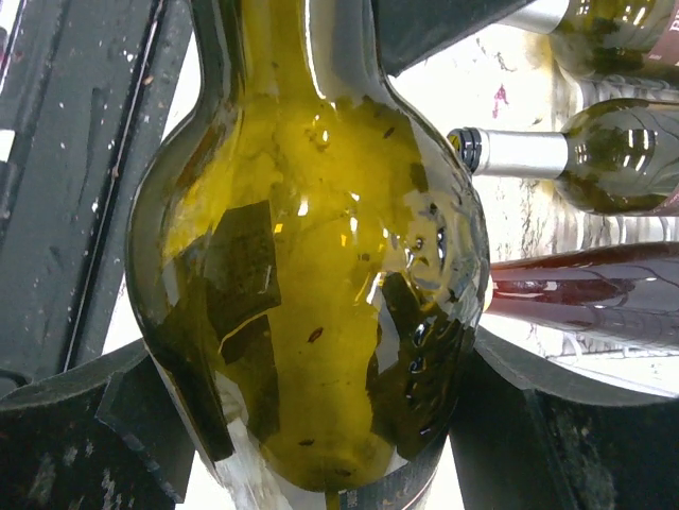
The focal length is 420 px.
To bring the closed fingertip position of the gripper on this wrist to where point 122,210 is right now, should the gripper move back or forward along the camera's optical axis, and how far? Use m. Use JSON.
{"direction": "forward", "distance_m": 0.086}

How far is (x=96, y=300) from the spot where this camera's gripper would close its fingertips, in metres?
0.155

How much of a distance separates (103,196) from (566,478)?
249 millimetres

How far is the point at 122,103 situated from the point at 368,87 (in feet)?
0.735

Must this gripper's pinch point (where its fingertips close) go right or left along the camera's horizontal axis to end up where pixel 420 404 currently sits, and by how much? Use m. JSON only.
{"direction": "right", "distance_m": 0.020}

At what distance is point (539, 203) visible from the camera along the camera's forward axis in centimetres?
30.6

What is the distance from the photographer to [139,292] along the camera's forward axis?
69 millimetres

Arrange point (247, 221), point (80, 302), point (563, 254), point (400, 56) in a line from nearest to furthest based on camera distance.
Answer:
point (247, 221), point (400, 56), point (80, 302), point (563, 254)

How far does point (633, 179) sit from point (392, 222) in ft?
0.824

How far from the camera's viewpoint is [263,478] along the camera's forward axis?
80 millimetres

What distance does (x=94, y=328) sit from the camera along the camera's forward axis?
22.9 centimetres

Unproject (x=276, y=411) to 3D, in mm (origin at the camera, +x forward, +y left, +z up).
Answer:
(68, 11, -25)

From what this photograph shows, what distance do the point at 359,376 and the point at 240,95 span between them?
0.154 ft

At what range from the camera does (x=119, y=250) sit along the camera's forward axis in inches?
9.20

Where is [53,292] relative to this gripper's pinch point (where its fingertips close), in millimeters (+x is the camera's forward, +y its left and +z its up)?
(75, 152, 1)

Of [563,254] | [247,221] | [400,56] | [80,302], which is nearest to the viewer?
[247,221]

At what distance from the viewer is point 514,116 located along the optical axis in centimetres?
30.2

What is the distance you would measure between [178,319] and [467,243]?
0.051 meters

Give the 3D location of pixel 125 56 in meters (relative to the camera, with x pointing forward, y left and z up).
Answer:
(0.236, 0.125, 0.116)

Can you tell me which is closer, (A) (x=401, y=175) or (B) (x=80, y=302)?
(A) (x=401, y=175)

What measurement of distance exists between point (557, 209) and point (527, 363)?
0.853 feet

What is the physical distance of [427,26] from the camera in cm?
8.1

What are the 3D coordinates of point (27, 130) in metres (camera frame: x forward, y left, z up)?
(0.222, 0.170, 0.069)

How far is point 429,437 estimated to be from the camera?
8.4 centimetres

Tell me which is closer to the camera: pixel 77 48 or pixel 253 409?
pixel 253 409

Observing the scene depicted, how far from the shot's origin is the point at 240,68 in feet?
0.199
